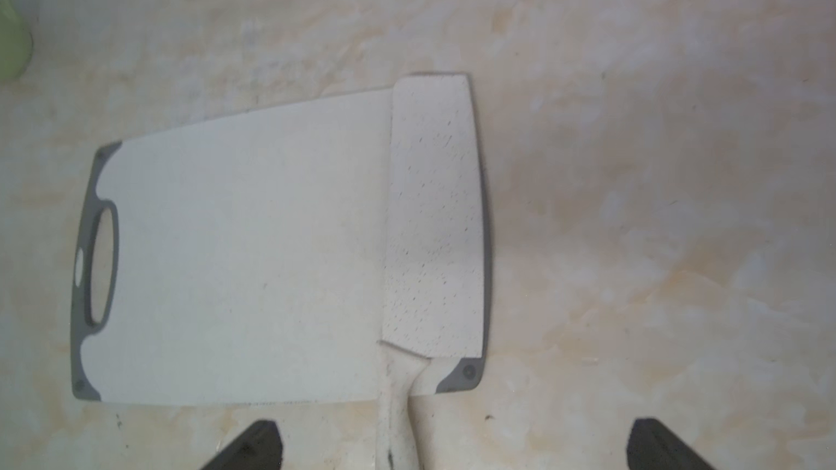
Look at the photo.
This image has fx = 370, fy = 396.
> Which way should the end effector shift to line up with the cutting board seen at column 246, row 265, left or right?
left
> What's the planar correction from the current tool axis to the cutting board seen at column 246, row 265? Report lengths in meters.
left: 0.152 meters / down: 0.069 meters
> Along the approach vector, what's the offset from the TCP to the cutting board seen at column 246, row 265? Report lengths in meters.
0.157 meters
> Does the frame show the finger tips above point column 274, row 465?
yes
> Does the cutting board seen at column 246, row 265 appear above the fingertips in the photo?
yes
